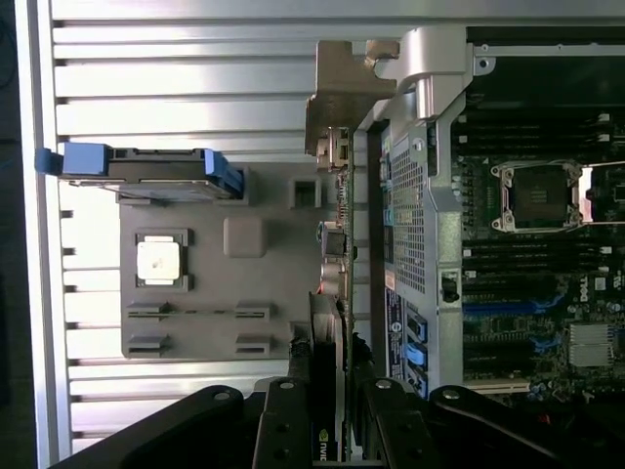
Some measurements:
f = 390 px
1. Find the distance between the GPU at (328, 342) and the spot at (246, 357).
27.8 cm.
2. Estimate depth: the GPU at (328, 342).
14.0 cm.
3. how far apart the spot at (380, 106) and the spot at (390, 398)
28.8 cm.
4. What's the straight distance from the spot at (93, 311) over to the spot at (249, 362)?
17.8 cm.
5. How far would I have to move to get from the spot at (390, 300) to the spot at (78, 55) in a straight line?
42.1 cm.
6. camera to the spot at (380, 106) distance pls
33.7 cm.
7. Looking at this photo, what's the depth of the spot at (249, 362)?
41.4 cm.
